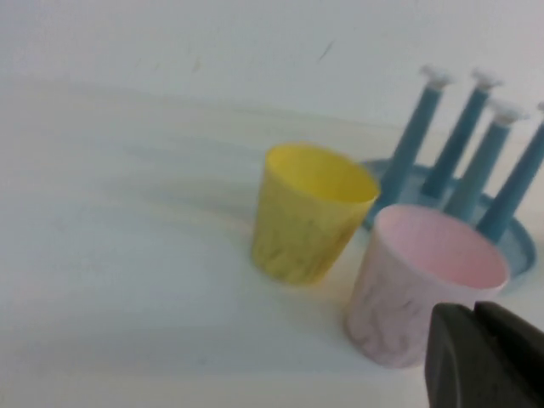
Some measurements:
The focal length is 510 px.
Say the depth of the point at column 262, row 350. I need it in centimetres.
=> 31.0
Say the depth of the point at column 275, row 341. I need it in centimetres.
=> 31.8
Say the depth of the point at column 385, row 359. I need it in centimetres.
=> 31.4
